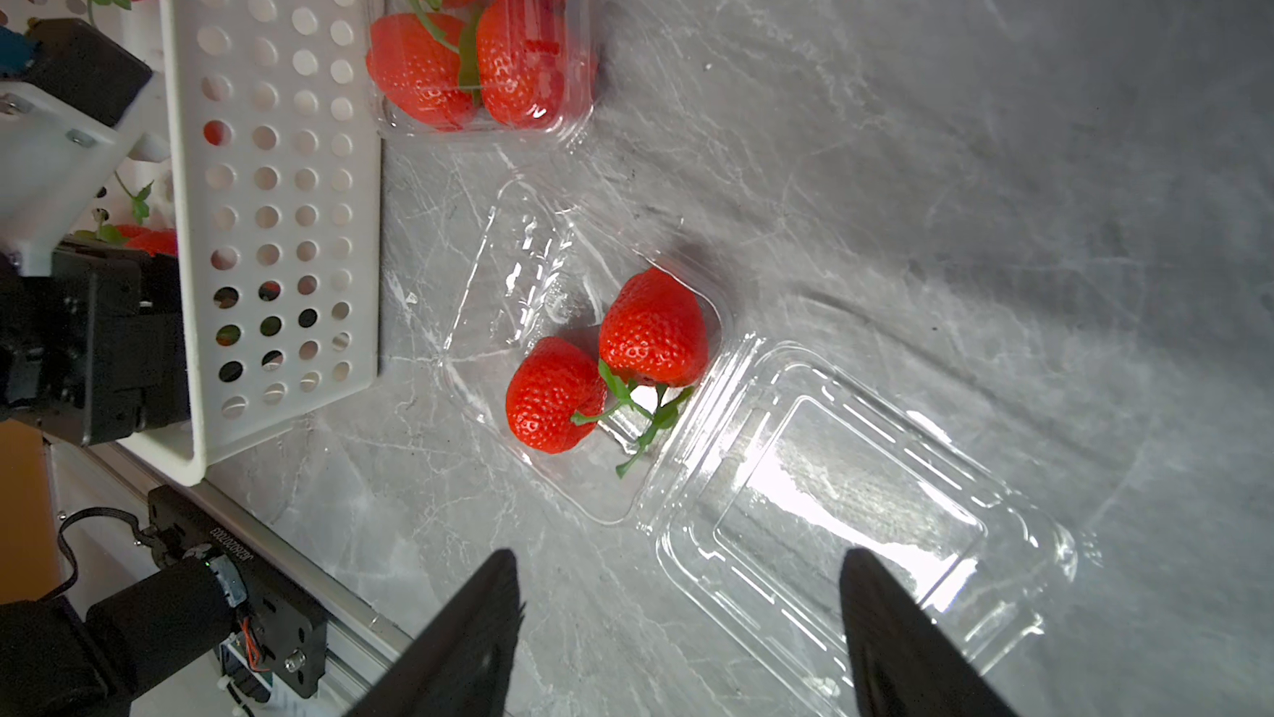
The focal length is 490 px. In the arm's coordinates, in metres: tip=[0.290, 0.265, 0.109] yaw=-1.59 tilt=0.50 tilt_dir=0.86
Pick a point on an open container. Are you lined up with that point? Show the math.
Open container: at (511, 280)
Spot straight below the gripper: (783, 406)
Error right in the picture ≈ -0.126 m
Error up in the picture ≈ 0.038 m
Picture right, in the arm's axes = (cos(yaw), sin(yaw)) = (cos(-1.59), sin(-1.59)) = (-0.019, -1.000)
Picture up, in the arm's axes = (-sin(yaw), cos(yaw)) = (1.000, -0.019)
Move = error right · picture right + error up · picture up = -0.126 · (-0.019, -1.000) + 0.038 · (1.000, -0.019) = (0.040, 0.125) m
Target = tip + move = (0.290, 0.265) + (0.040, 0.125) = (0.330, 0.390) m
Length of the move = √(0.040² + 0.125²) = 0.131 m
Lined up (within 0.02 m)? 0.131 ≥ 0.02, so no
